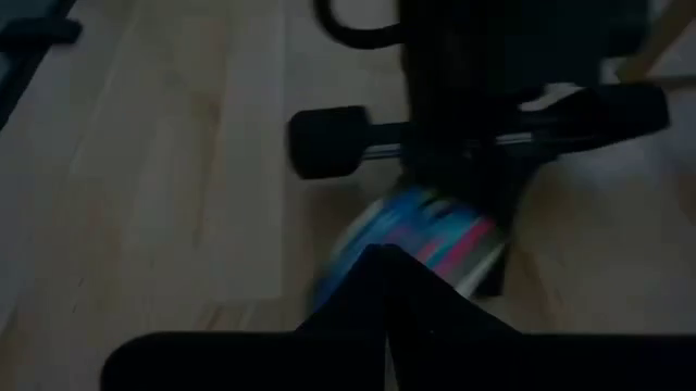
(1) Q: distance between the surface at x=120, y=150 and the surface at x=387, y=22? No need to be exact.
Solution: Around 25 cm.
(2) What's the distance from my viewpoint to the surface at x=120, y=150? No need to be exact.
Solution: Around 24 cm.
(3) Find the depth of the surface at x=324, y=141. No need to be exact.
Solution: Around 17 cm.
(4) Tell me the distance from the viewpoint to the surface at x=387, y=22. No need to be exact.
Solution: Around 33 cm.
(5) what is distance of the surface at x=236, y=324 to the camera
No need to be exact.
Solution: Around 18 cm.
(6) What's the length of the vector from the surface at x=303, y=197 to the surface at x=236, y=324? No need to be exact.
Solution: Around 8 cm.
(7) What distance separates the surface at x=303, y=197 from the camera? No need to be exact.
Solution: Around 22 cm.
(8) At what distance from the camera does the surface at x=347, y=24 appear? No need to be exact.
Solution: Around 33 cm.
